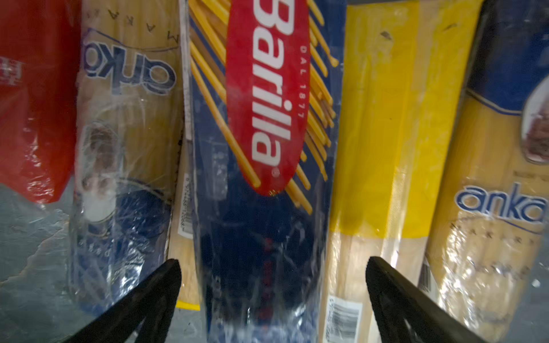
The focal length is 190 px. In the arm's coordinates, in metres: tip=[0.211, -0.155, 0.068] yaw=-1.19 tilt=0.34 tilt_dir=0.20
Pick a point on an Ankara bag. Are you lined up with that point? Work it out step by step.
Ankara bag: at (489, 208)
Spot straight below the gripper: (272, 273)
Error right in the picture ≈ 0.151 m
Error up in the picture ≈ 0.017 m
Picture right, in the arm's axes = (cos(yaw), sin(yaw)) = (cos(-1.19), sin(-1.19)) = (0.372, -0.928)
Picture up, in the arm's axes = (-sin(yaw), cos(yaw)) = (0.928, 0.372)
Move = error right × picture right + error up × picture up = 0.151 × (0.372, -0.928) + 0.017 × (0.928, 0.372) = (0.072, -0.134) m
Goal = tip + move = (0.211, -0.155) + (0.072, -0.134) = (0.283, -0.289) m
Distance to move = √(0.072² + (-0.134)²) = 0.152 m
Lined up (within 0.02 m)? 0.152 ≥ 0.02, so no
